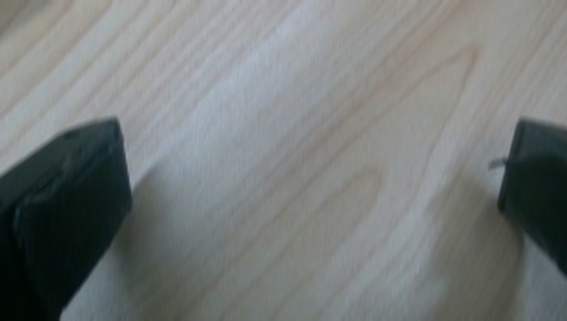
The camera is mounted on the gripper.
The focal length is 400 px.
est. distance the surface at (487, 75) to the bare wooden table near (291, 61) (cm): 5.6
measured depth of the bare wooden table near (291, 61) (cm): 11.2
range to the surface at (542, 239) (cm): 7.6
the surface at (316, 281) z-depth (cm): 9.1
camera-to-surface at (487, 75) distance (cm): 11.0
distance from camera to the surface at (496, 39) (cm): 11.4
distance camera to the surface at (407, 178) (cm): 9.9
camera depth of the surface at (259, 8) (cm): 11.8
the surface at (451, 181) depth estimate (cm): 9.9
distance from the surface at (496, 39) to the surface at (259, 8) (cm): 7.1
